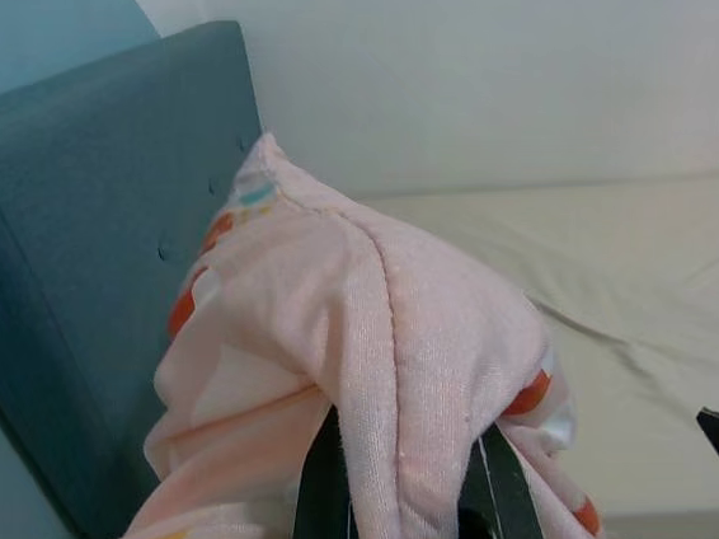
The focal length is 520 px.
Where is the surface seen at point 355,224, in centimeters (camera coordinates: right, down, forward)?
(-0.1, -1.1, 12.6)

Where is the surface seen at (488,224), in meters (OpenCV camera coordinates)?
(0.254, -0.089, 1.018)

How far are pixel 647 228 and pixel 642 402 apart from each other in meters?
0.441

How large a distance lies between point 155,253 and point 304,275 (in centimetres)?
51.6

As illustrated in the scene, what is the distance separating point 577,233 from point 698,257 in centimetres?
19.9

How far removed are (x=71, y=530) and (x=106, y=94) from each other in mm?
425

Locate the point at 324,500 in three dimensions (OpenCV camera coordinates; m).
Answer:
(-0.004, 0.030, 0.066)

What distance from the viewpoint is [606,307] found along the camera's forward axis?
0.798m

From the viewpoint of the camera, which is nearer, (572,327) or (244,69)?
(572,327)

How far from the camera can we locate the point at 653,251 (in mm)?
901

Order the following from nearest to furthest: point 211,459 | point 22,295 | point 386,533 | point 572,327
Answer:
1. point 386,533
2. point 211,459
3. point 22,295
4. point 572,327

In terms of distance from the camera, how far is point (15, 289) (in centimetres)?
37.9

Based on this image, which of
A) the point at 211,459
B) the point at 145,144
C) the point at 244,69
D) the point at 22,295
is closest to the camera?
the point at 211,459

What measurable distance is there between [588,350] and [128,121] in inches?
25.76

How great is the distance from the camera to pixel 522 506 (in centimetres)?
6.6

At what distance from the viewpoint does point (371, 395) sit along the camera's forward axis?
2.81 inches

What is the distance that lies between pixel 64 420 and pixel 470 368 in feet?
1.552

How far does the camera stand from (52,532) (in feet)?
1.567

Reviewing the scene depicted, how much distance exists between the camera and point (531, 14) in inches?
36.68

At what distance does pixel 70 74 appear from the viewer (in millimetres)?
532

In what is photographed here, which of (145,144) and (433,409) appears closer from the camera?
(433,409)

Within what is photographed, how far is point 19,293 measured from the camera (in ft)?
1.251
